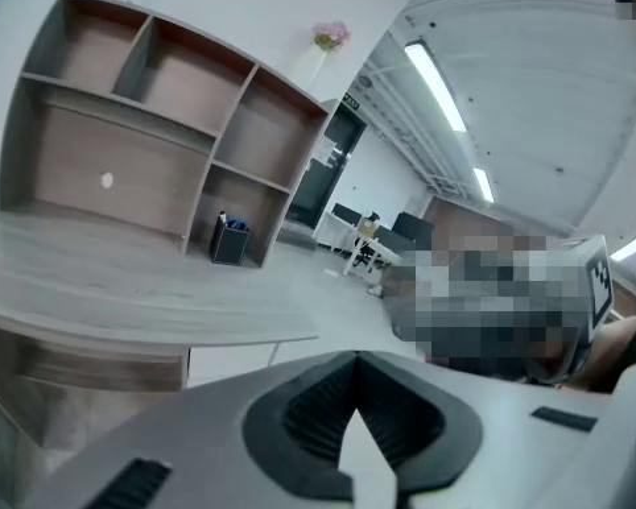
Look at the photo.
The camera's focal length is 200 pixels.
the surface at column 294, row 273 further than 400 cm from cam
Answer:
Nope.
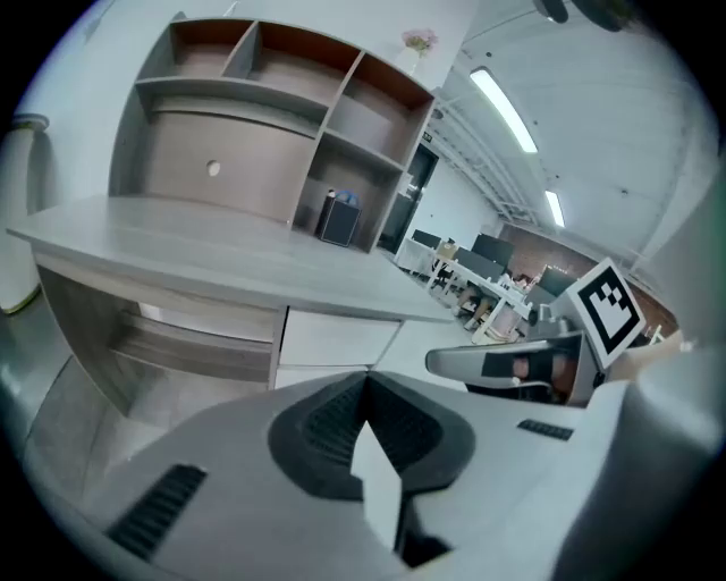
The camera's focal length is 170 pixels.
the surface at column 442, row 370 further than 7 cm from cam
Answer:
Yep.
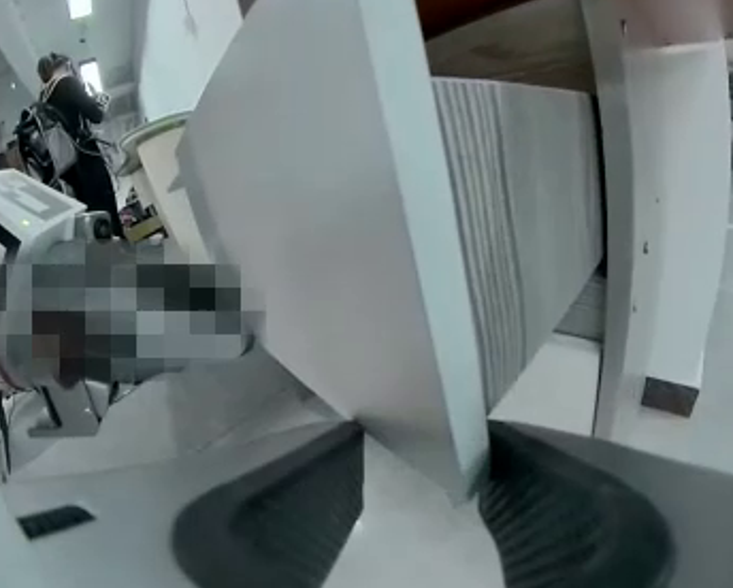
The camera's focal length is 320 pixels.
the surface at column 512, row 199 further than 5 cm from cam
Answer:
Yep.
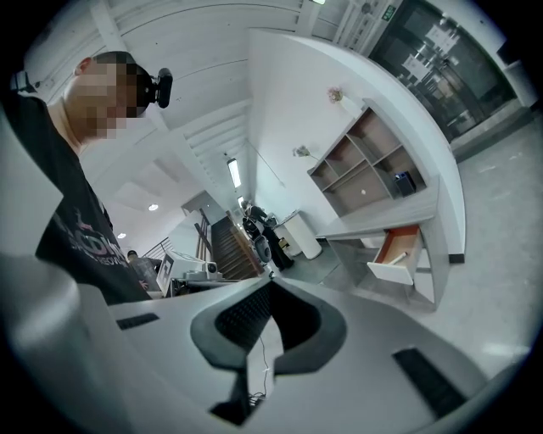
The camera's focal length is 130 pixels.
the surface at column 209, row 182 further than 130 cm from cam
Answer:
Yep.
